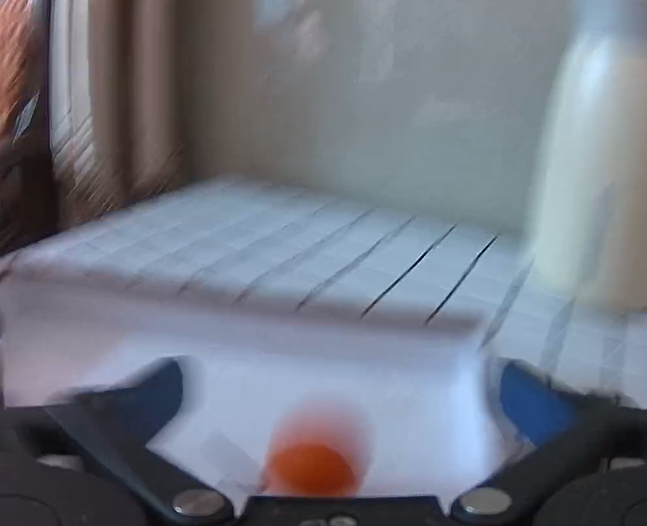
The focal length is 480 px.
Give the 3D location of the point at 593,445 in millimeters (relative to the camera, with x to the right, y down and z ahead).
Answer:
(45, 31, 69)

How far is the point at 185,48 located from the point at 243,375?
1.907ft

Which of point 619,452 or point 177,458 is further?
point 177,458

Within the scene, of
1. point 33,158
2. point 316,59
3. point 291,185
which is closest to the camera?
point 316,59

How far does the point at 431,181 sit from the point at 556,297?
215 mm

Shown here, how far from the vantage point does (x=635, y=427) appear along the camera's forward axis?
0.073 metres

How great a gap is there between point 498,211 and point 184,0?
21.86 inches

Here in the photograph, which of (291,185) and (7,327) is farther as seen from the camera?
(291,185)

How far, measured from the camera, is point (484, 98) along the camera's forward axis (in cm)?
48.3

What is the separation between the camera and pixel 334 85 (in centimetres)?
57.5

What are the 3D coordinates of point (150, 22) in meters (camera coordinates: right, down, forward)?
(-0.248, -0.335, 0.600)

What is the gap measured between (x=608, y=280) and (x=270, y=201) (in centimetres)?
41.1

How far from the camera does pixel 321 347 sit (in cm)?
29.9

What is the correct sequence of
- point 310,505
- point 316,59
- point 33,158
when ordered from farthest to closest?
point 33,158 → point 316,59 → point 310,505

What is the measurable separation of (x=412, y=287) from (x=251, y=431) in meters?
0.211

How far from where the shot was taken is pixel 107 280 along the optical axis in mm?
316

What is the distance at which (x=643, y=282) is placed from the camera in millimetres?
348

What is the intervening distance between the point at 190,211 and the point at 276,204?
10.7 centimetres

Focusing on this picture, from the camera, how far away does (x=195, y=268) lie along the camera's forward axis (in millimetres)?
436

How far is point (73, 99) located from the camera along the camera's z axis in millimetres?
626

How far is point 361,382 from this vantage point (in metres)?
0.293

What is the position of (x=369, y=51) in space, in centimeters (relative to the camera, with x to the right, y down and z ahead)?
(5.2, -24.8, 53.7)

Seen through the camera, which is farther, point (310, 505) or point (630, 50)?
point (630, 50)
